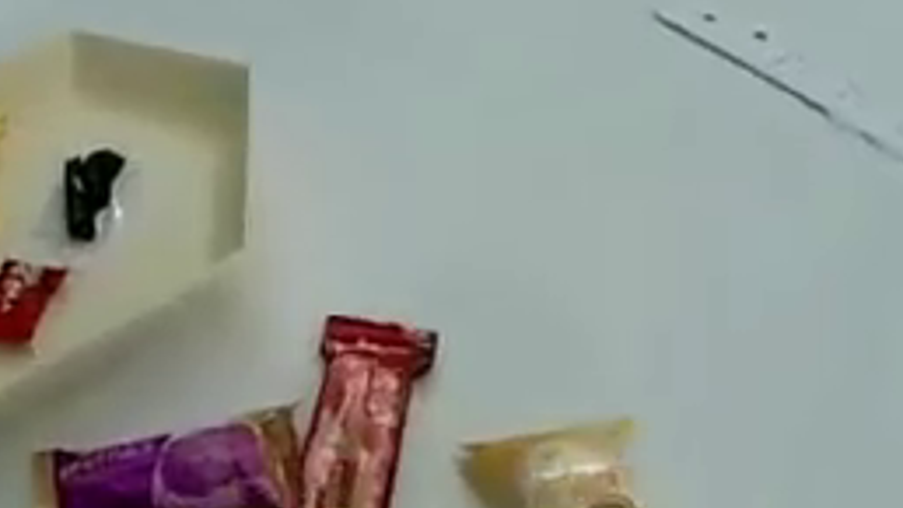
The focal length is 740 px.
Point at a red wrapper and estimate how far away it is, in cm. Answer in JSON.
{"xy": [376, 359], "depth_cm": 23.1}
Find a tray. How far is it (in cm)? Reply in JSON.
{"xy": [78, 96], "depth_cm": 33.4}
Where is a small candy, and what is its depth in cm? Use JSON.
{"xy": [26, 289], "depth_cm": 23.1}
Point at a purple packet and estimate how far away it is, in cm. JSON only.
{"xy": [211, 474], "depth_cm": 18.9}
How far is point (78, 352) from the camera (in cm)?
20.4
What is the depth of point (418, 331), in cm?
24.3
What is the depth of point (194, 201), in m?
0.285
